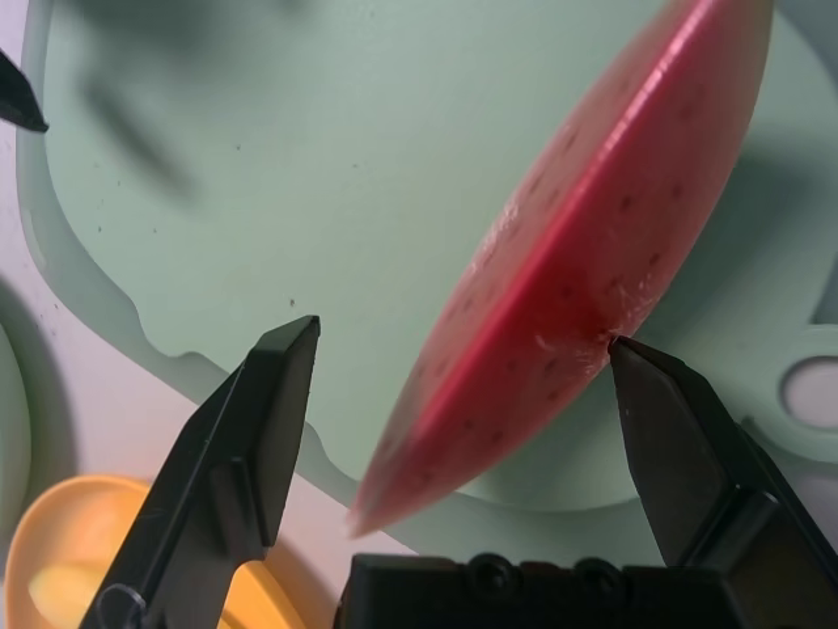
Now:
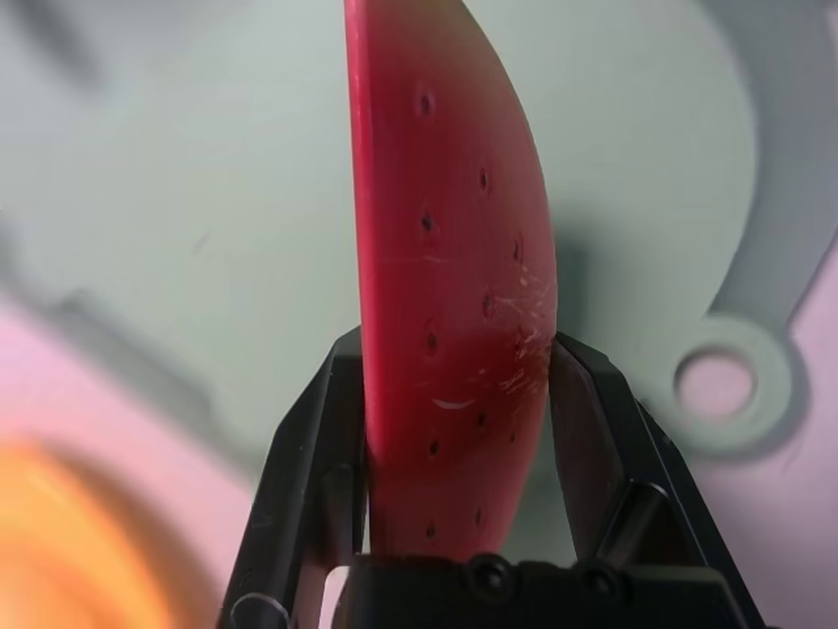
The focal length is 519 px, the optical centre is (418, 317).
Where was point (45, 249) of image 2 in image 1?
[157, 317]
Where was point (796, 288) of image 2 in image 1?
out of view
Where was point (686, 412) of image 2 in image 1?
[798, 420]
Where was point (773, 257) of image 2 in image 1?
out of view
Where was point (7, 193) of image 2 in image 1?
[121, 271]
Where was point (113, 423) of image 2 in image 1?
hidden
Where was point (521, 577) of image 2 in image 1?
on the gripper
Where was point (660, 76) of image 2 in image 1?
hidden
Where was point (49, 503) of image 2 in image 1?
hidden
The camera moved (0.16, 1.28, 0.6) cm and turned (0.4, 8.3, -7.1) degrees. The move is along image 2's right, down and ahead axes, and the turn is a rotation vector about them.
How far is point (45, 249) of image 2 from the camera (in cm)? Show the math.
Match in image 1: (157, 317)
Lens distortion: small
With the camera's turn undone = (157, 317) rotated by (-0.4, -8.3, 7.1) degrees = (57, 281)
Parallax in y = 281 - 249 = 32 px
Pixels from centre = 281 - 317 = -36 px
Depth = (focal length * move down - pixels from centre * move ahead) / parallax = (519 * 1.28 - (-36) * 0.6) / 32 = (664.32 - (-21.6)) / 32 = 685.92 / 32 = 21.4 cm
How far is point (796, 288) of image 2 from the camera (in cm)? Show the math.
Match in image 1: out of view, so can't triangulate
Depth ~ 13.1 cm
